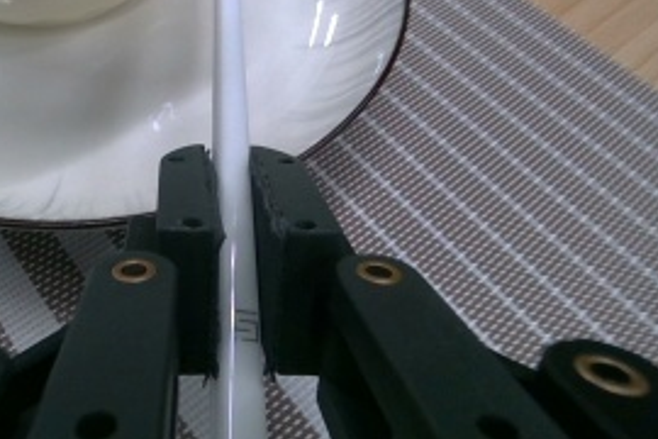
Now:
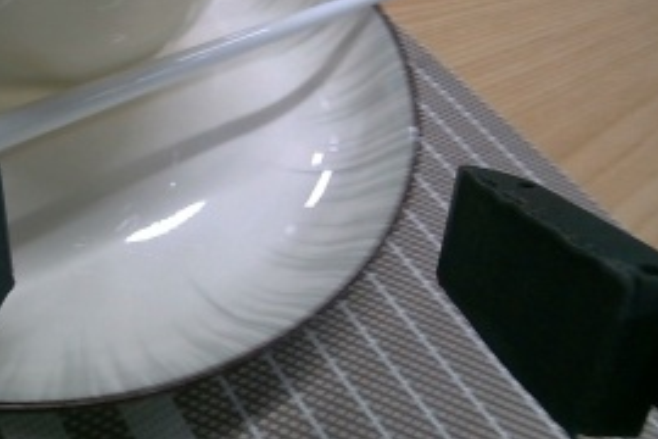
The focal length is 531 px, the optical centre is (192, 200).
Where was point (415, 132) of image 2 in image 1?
out of view
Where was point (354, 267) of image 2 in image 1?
[354, 103]
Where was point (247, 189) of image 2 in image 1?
[262, 67]
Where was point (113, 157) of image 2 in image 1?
[142, 55]
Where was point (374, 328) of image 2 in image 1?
[385, 172]
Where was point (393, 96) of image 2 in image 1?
out of view
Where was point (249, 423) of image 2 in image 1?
hidden
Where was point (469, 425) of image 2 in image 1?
[473, 241]
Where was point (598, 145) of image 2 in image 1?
out of view
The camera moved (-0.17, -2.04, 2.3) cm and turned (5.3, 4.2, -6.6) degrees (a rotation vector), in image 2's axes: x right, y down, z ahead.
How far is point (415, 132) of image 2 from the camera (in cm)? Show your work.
Match in image 1: out of view, so can't triangulate
Depth by eye ≈ 12.8 cm
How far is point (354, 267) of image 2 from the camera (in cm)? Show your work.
Match in image 1: (354, 103)
Lens distortion: small
Without the rotation = (354, 103) rotated by (-5.3, -4.2, 6.6) degrees = (318, 171)
Shift in y = 171 - 267 = -96 px
Pixels from centre = 171 - 200 = -29 px
Depth = (focal length · move down - pixels from centre · move ahead) / shift = (531 · (-2.04) - (-29) · 2.3) / (-96) = (-1083.24 - (-66.7)) / (-96) = -1016.54 / (-96) = 10.6 cm
